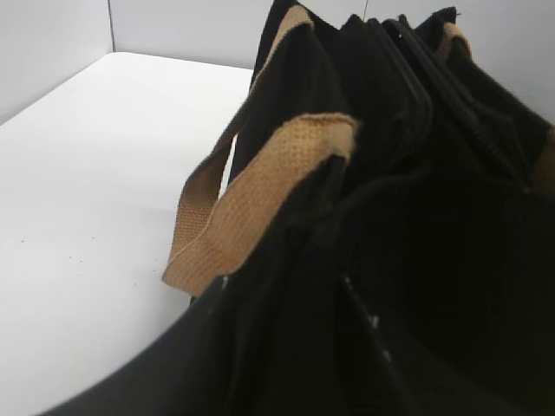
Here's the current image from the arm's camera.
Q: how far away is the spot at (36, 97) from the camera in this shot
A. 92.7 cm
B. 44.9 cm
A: B. 44.9 cm
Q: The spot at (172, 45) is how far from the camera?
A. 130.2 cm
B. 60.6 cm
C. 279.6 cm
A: B. 60.6 cm
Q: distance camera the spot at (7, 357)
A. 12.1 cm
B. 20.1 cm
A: B. 20.1 cm
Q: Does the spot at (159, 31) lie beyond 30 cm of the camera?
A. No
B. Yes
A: B. Yes
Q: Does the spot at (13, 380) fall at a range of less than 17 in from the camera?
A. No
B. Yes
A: B. Yes
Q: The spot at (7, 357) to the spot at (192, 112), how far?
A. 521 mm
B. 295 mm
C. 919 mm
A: B. 295 mm
